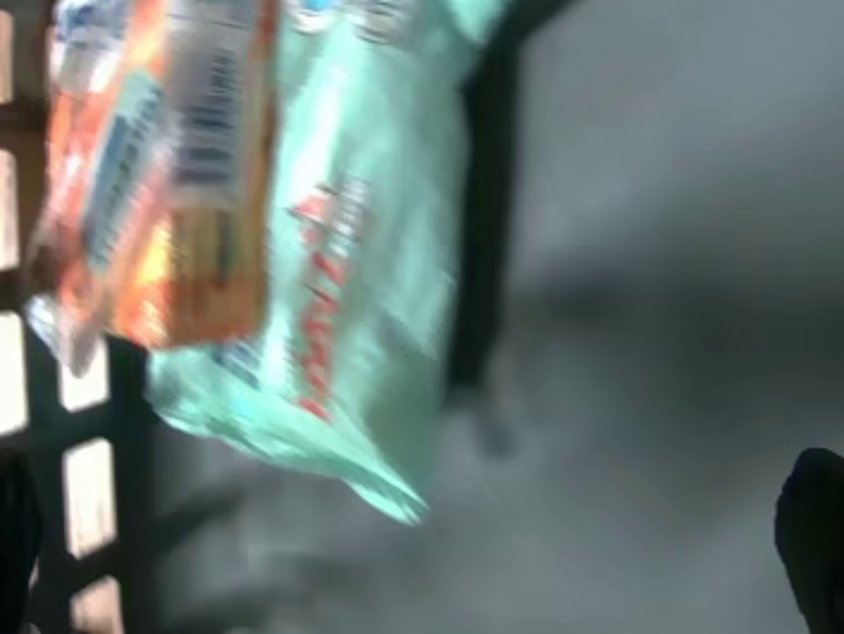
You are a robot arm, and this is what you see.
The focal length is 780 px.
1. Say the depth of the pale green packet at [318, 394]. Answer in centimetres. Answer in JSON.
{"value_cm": 14.7}
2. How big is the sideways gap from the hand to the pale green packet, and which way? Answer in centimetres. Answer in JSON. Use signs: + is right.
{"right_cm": -1.6}
